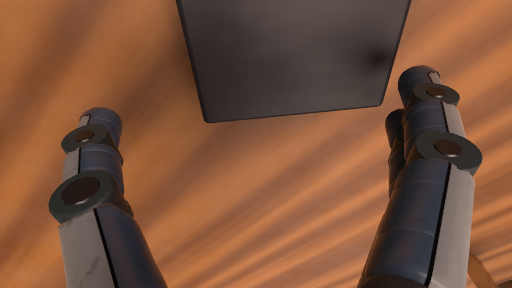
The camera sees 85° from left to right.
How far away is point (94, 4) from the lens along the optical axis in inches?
4.68

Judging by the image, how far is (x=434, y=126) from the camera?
77 millimetres

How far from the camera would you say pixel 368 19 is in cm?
11.2

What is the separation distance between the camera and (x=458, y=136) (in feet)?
0.24

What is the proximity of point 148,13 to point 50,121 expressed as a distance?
0.286 feet

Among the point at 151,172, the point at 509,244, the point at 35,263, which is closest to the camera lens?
the point at 151,172

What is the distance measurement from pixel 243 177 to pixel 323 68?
10.2cm

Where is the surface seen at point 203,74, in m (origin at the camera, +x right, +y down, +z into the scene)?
(-0.023, -0.030, 0.123)

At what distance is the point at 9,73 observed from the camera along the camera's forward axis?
136 millimetres

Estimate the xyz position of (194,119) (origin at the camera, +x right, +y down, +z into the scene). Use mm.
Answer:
(-36, -14, 162)

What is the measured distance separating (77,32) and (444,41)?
0.582 ft

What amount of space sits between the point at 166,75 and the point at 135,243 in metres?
0.10

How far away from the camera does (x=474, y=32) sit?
0.14 metres

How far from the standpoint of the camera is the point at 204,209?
0.22 meters

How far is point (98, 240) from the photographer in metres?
0.07

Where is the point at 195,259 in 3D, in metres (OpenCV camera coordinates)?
(-0.059, 0.113, 0.273)

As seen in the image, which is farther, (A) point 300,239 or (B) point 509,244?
(B) point 509,244

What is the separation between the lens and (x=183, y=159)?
7.20 inches

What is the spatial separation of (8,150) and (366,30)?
8.12 inches

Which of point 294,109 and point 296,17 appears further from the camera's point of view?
point 294,109

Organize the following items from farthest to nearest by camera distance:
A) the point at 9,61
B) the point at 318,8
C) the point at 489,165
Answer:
the point at 489,165, the point at 9,61, the point at 318,8

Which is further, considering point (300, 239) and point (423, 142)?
point (300, 239)

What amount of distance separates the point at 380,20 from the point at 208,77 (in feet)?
0.25
